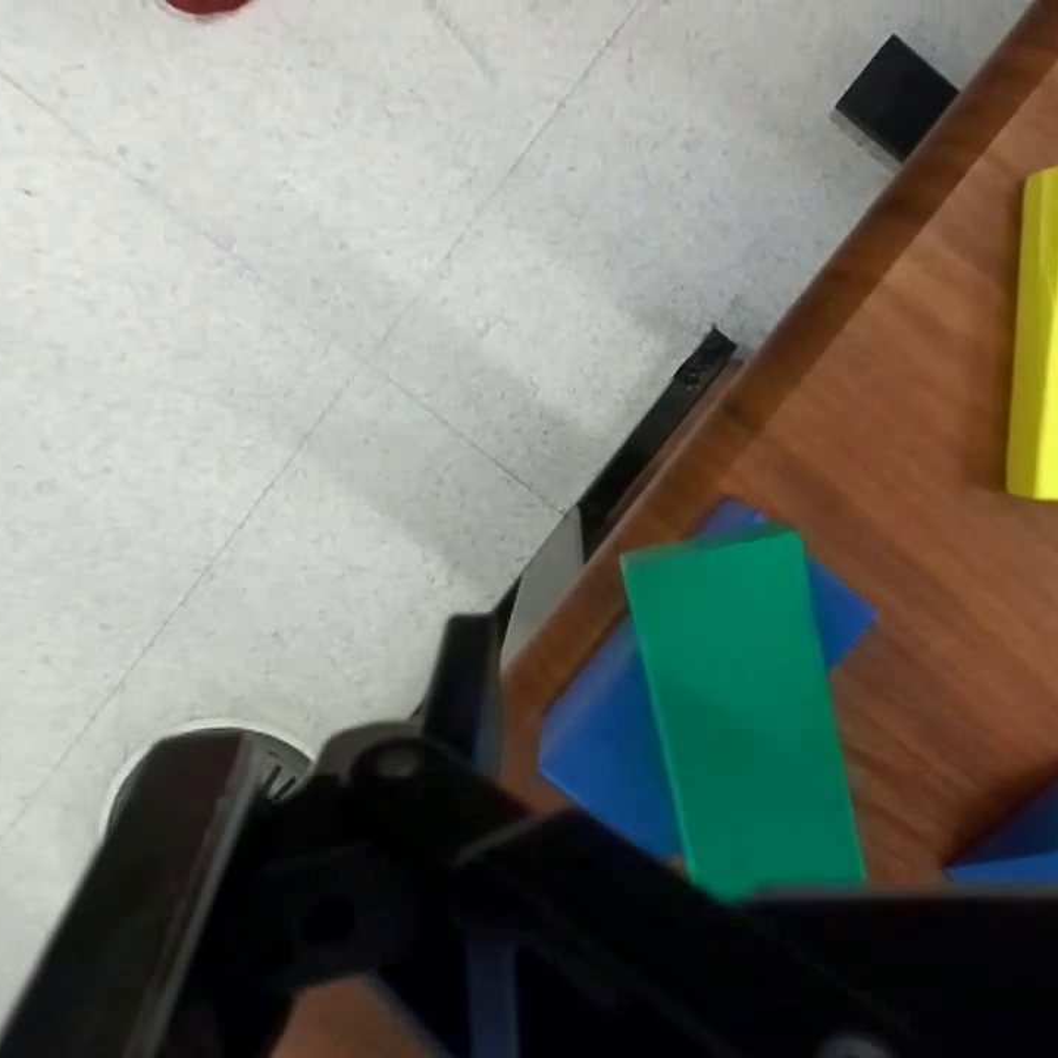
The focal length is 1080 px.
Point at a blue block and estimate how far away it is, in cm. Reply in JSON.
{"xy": [603, 758], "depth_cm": 18.7}
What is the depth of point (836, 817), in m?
0.168
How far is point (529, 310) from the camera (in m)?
0.953
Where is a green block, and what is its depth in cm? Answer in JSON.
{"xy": [713, 589], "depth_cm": 16.3}
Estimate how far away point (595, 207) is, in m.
0.941
